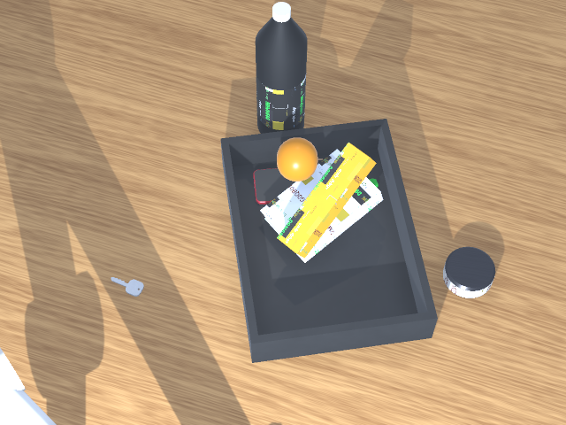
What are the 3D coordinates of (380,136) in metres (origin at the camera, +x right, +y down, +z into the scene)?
(0.176, -0.136, 1.865)

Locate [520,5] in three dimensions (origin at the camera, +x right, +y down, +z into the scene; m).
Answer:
(0.482, -0.419, 2.101)

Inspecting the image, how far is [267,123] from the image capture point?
1.88 meters

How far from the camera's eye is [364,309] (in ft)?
5.70

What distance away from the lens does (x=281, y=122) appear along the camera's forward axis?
1.86 m

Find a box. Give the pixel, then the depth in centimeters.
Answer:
(326, 200), 170.3 centimeters

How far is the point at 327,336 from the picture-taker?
1642 millimetres

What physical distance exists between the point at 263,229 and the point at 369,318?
247 millimetres

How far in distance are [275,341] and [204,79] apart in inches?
23.79

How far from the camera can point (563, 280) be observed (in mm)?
1771

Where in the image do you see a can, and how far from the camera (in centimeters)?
[469, 272], 173.8 centimeters

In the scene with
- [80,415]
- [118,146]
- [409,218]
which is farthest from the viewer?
[118,146]

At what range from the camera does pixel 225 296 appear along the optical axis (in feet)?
5.74

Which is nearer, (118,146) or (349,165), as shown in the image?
(349,165)

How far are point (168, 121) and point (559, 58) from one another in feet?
2.54

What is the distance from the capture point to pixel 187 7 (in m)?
2.09

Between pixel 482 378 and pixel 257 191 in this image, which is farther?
pixel 257 191

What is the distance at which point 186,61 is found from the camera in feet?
6.62

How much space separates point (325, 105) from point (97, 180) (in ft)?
1.48
